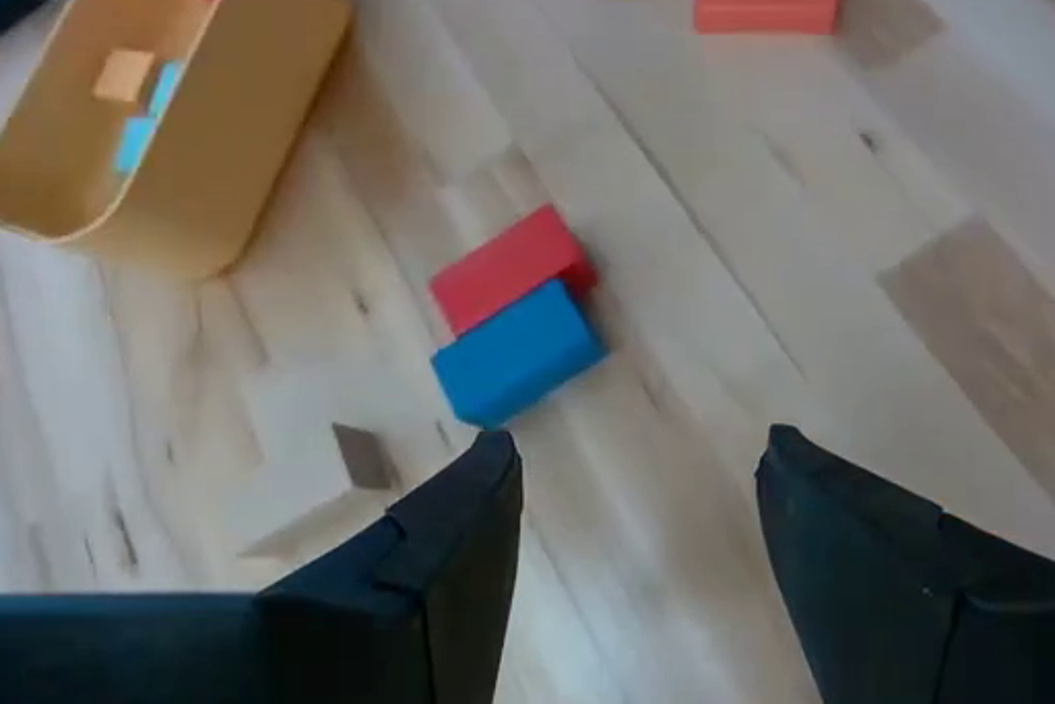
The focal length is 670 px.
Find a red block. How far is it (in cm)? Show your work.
Location: (535, 254)
Edge pixels: (448, 323), (577, 242)
Span in pixels = √((577 − 448)² + (323 − 242)²) = 152 px
True span ≈ 6.0 cm
Depth = focal length × true span / span in pixels = 670 × 6.0 / 152 = 26.4 cm
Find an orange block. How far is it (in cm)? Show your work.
Location: (750, 1)
Edge pixels: (696, 2), (837, 2)
Span in pixels = 837 − 696 = 141 px
True span ≈ 5.8 cm
Depth = focal length × true span / span in pixels = 670 × 5.8 / 141 = 27.6 cm
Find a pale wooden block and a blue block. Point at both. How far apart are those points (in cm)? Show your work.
Pale wooden block: pixel (126, 69), depth ≈ 34.5 cm
Blue block: pixel (531, 347), depth ≈ 25.3 cm
Gap across the image ≈ 26.2 cm
Depth gap = 34.5 − 25.3 = 9.2 cm
Straight-line distance = √(gap across the image² + depth gap²) = √(26.2² + 9.2²) = 27.8 cm
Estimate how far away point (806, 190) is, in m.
0.271
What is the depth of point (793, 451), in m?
0.095
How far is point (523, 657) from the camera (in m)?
0.254
